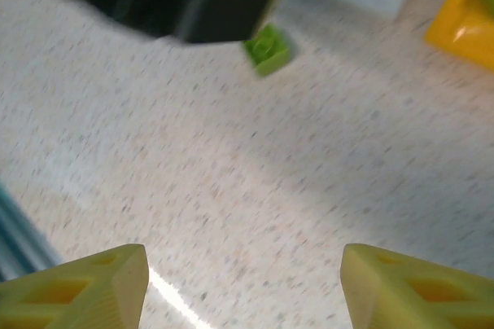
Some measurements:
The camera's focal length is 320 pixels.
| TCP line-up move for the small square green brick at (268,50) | Right 2.1 cm; up 2.3 cm |
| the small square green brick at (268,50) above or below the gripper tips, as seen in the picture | Above |
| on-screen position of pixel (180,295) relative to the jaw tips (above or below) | Below |
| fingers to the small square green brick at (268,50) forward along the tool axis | 20.0 cm |
